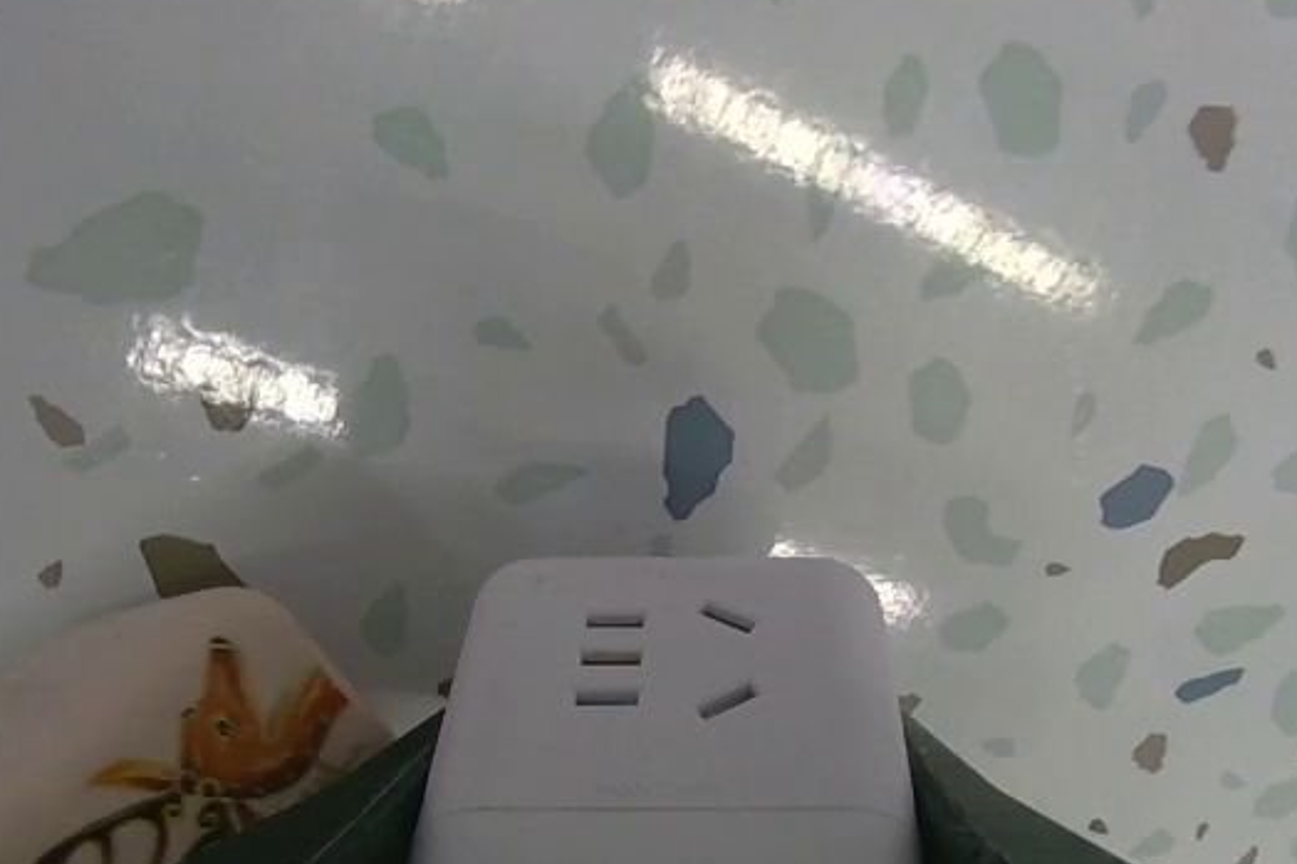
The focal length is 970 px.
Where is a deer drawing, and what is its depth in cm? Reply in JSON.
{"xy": [224, 743], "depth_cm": 14.1}
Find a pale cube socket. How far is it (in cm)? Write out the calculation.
Position in the image: (662, 783)
Edges: (414, 849), (917, 849)
Size in pixels = 917 - 414 = 503 px
Actual size ≈ 5.3 cm
Distance = focal length × actual size / size in pixels = 970 × 5.3 / 503 = 10.2 cm
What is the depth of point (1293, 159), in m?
0.167
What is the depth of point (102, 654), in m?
0.152
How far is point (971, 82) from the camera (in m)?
0.151
